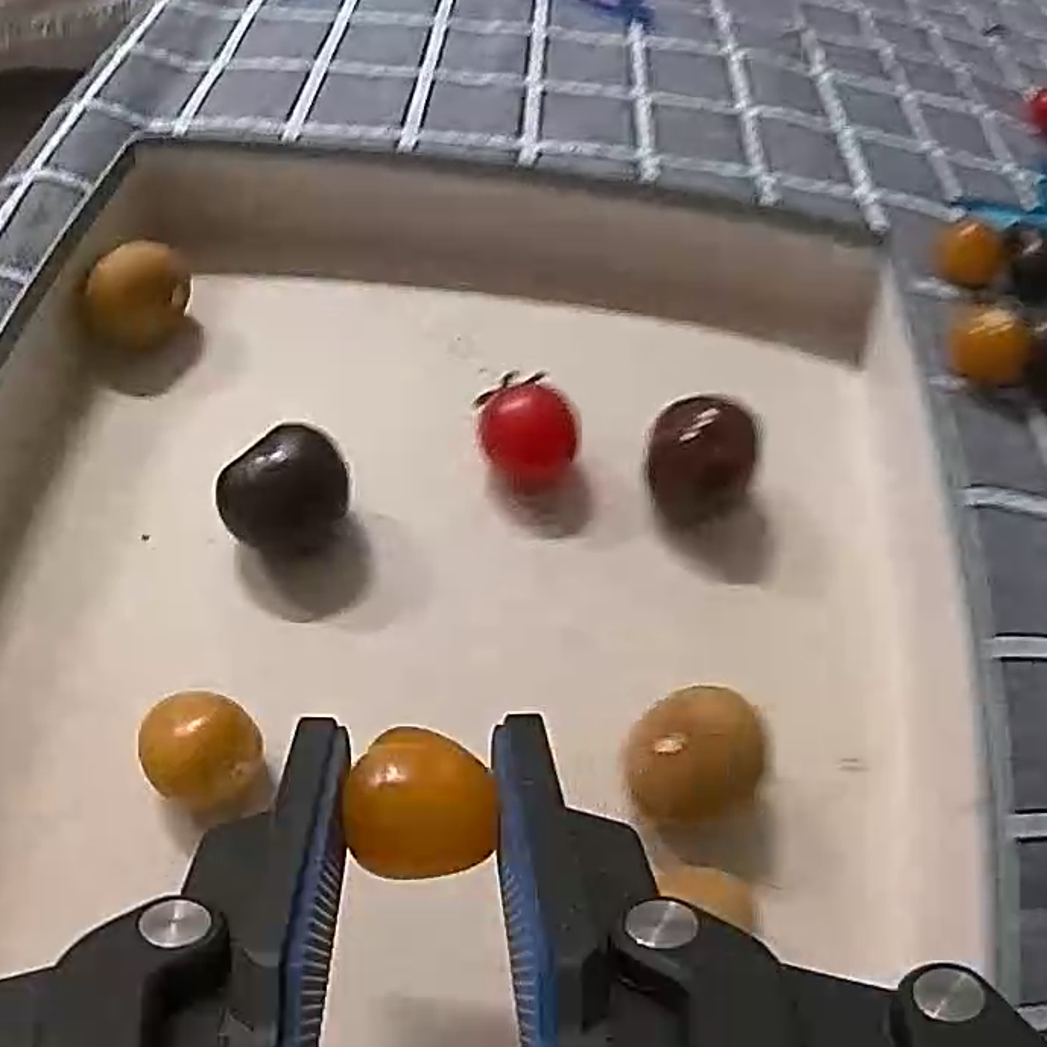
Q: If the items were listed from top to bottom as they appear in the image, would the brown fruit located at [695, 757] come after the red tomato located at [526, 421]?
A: yes
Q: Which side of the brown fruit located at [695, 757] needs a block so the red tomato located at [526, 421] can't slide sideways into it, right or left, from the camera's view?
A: left
